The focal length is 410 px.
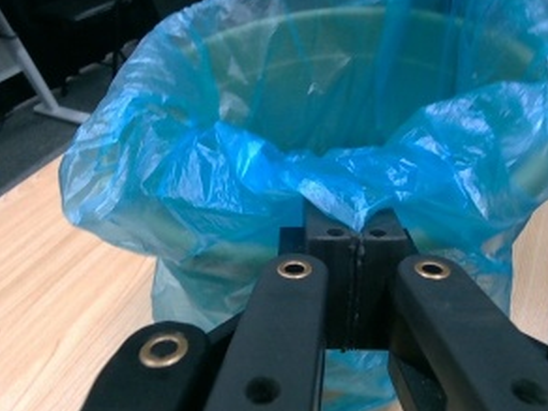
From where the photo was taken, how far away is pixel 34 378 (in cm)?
33.5

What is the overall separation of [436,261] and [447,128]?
0.053m

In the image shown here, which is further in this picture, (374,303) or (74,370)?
(74,370)

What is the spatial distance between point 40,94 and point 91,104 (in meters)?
0.218

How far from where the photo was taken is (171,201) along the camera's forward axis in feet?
0.363

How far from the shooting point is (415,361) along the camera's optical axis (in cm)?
7.4

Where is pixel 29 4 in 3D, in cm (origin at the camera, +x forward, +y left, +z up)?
(201.3, 116.0, 95.7)

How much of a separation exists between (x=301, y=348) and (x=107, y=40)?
2.701 meters

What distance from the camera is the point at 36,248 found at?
0.444 meters

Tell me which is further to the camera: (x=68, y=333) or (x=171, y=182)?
(x=68, y=333)

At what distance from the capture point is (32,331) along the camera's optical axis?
0.369m

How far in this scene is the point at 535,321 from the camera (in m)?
0.293

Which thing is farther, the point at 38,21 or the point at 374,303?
the point at 38,21

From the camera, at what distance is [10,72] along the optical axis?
6.323ft

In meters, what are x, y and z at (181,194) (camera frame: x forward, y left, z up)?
(0.111, 0.024, 0.003)

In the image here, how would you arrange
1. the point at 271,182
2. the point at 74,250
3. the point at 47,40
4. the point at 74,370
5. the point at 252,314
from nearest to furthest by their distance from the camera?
1. the point at 252,314
2. the point at 271,182
3. the point at 74,370
4. the point at 74,250
5. the point at 47,40

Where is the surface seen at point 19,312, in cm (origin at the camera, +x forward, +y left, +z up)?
(38.6, 22.9, -9.7)

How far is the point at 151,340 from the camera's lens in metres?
0.061

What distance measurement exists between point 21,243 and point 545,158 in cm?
49.2

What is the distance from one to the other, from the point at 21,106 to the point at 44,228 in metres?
2.079

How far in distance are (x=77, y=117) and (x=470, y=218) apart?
2166mm

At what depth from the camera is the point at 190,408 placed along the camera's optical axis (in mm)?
53

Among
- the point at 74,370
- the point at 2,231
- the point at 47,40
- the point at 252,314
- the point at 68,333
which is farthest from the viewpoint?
the point at 47,40
